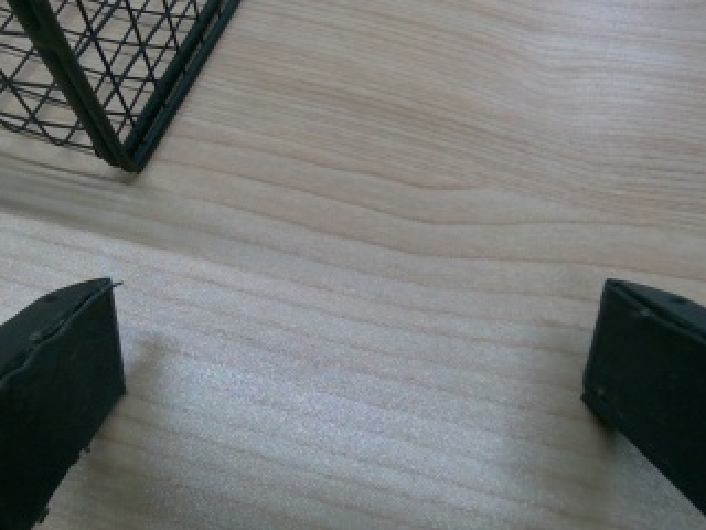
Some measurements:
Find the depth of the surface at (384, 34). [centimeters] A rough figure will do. 14 cm
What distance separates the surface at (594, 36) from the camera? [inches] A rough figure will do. 6 in
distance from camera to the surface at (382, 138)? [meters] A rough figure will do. 0.12 m
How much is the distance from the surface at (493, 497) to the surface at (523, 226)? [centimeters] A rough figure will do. 6 cm
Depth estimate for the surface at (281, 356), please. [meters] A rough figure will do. 0.10 m
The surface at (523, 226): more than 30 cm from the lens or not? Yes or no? no
